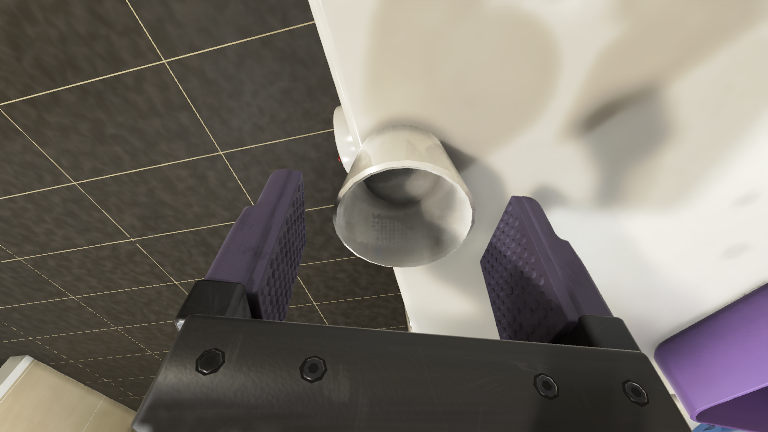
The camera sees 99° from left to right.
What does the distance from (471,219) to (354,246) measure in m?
0.05

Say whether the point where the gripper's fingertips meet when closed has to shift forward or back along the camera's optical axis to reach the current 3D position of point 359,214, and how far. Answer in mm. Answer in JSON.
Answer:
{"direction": "forward", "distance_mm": 19}

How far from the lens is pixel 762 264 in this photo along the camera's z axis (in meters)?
0.20

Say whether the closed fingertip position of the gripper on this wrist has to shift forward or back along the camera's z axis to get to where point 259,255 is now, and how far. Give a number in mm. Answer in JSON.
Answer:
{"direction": "back", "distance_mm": 46}

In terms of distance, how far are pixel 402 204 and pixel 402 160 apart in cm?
5.8

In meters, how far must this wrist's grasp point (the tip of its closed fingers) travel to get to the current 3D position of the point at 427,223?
0.03

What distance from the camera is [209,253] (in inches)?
57.74

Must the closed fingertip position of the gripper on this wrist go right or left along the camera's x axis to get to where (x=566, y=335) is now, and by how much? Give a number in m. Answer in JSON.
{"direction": "right", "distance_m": 0.041}

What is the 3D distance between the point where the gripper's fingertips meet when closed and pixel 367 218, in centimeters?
2.8

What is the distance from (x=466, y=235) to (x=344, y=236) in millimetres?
50

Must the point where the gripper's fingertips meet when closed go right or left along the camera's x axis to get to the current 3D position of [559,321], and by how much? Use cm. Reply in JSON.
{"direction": "right", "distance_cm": 3.9}

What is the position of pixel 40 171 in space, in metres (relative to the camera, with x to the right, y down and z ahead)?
(-1.241, -0.161, 1.193)

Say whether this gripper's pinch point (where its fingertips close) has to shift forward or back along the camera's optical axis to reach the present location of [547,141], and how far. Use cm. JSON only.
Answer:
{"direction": "forward", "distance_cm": 2.0}

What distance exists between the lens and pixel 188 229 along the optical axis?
137.2cm

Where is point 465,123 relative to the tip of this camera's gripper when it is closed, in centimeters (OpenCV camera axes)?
(2.9, -4.3, 1.4)

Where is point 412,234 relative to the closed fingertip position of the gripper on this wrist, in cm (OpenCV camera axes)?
(0.7, 0.7, 2.5)

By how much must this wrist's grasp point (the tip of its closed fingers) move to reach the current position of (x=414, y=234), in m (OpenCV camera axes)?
(0.008, 0.007, 0.025)

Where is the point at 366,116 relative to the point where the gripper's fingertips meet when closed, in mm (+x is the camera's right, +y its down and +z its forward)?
(-14, -45, 13)

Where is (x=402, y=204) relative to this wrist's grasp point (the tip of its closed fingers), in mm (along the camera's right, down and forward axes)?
(3, -8, 38)

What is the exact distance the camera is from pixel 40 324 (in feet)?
6.18
